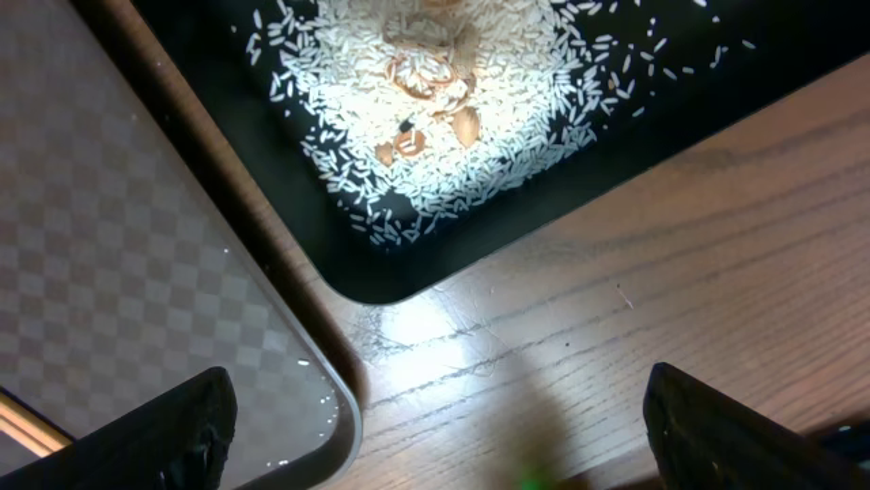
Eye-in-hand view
To center the black tray at (808, 38) on the gripper's axis, what sideways and vertical motion is required? No need to be exact.
Answer:
right 15 centimetres, up 7 centimetres
With 32 centimetres more along my pointing direction, would I still be short of the black tray at (808, 38)? True or false?
Answer:
false
